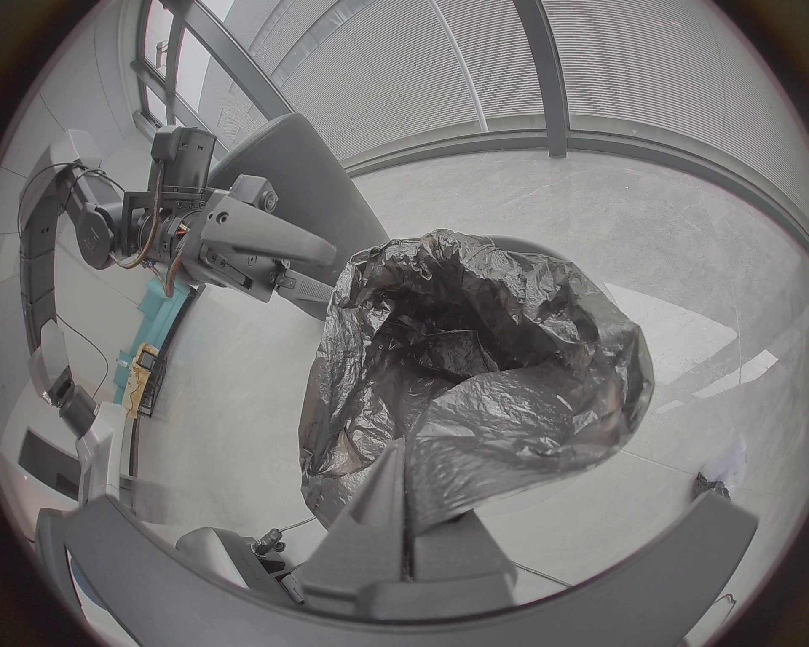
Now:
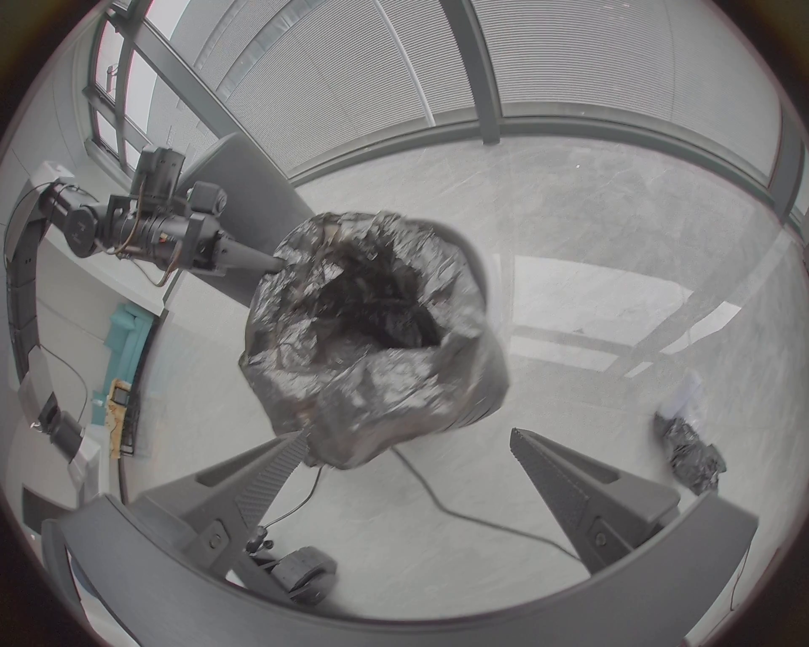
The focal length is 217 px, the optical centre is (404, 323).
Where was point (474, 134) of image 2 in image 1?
[539, 145]
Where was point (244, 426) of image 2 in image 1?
[269, 419]
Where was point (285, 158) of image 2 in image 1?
[336, 149]
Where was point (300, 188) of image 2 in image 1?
[353, 181]
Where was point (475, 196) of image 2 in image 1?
[543, 212]
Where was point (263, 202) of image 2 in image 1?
[321, 192]
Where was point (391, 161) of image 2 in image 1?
[448, 163]
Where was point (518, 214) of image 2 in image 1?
[589, 238]
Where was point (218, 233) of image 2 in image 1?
moved
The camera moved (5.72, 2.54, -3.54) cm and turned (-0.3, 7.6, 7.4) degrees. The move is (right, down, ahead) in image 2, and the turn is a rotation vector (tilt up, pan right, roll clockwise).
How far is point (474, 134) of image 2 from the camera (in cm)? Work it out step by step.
Same point in image 1: (539, 145)
Lens distortion: too large to triangulate
Depth by eye ~ 69.5 cm
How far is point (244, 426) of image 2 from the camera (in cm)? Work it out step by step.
Same point in image 1: (269, 419)
Lens distortion: too large to triangulate
Depth by eye ~ 52.2 cm
